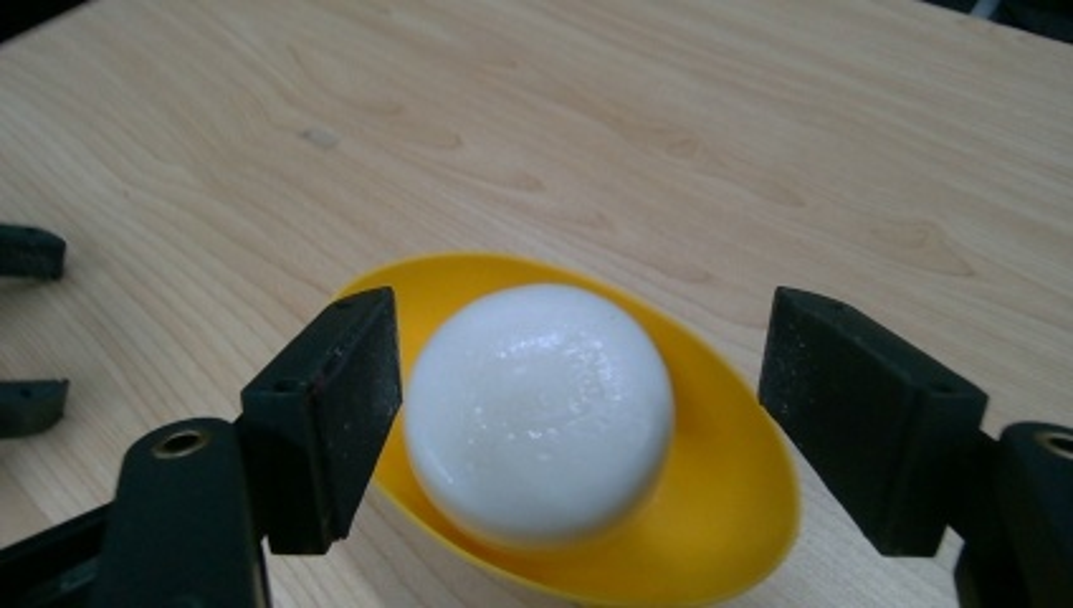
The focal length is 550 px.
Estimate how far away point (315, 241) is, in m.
0.236
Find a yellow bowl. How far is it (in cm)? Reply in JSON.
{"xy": [704, 540], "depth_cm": 12.8}
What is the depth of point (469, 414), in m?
0.125
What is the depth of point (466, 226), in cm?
23.6
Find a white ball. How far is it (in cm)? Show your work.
Location: (542, 404)
Opposite edges: (406, 415), (671, 415)
Span in the image = 671 - 406 = 265 px
Real span ~ 6.1 cm
Distance = focal length * real span / span in the image = 550 * 6.1 / 265 = 12.7 cm
